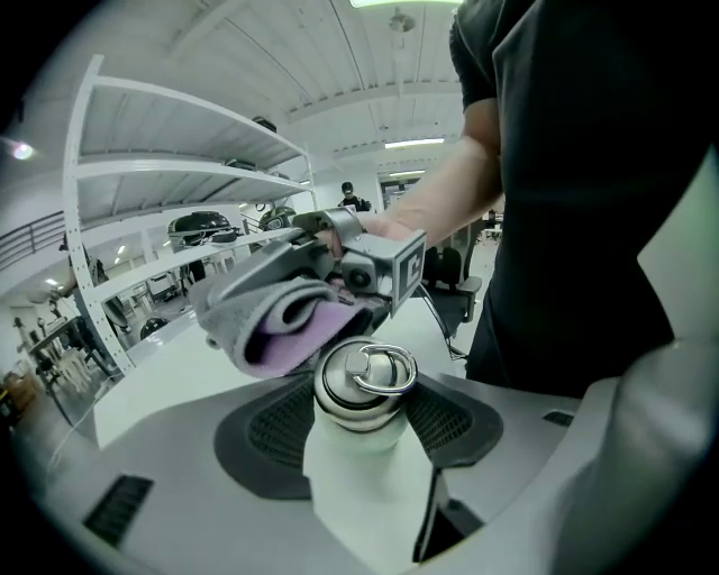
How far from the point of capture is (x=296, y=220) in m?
0.171

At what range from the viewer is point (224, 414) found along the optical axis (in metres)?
0.043

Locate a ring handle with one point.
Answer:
(362, 383)

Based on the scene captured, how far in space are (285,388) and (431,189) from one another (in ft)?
0.751

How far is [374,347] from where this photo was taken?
0.287 feet

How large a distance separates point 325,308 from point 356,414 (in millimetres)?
60

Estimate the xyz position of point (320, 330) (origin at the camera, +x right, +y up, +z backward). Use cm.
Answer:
(-2.1, -2.2, -9.1)

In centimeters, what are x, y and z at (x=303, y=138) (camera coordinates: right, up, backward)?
(-101.5, 284.2, -247.2)

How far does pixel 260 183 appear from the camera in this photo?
105.2 cm

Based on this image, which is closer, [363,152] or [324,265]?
[324,265]

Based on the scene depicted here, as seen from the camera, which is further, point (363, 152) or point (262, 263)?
point (363, 152)

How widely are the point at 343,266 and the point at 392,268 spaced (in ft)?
0.127

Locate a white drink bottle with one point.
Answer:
(356,462)

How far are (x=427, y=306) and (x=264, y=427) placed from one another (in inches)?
15.50

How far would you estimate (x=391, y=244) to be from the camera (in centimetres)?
12.7

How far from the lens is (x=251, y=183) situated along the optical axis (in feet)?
3.251

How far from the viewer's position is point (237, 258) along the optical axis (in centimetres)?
357.0

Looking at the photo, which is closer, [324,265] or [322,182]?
[324,265]

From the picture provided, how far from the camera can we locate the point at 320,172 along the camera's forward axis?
179.17 inches
